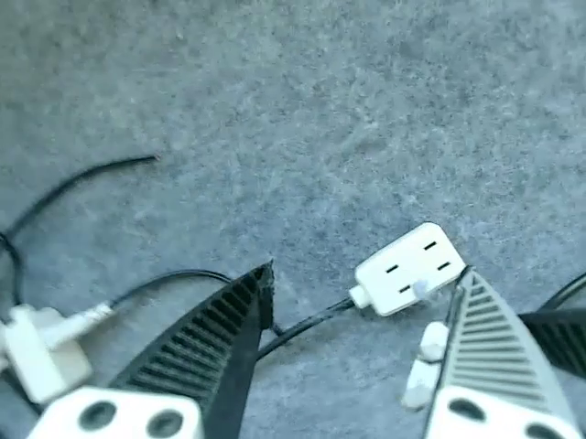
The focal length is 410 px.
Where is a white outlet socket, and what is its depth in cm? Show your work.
Location: (407, 269)
Edges: (356, 306), (450, 243)
Size in the image = sqrt((450 - 356)^2 + (306 - 243)^2) = 113 px
True size: about 6.1 cm
Distance = focal length * true size / size in the image = 410 * 6.1 / 113 = 22.1 cm
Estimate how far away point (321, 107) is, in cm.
22.9
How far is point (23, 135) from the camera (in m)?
0.26
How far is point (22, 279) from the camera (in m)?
0.27
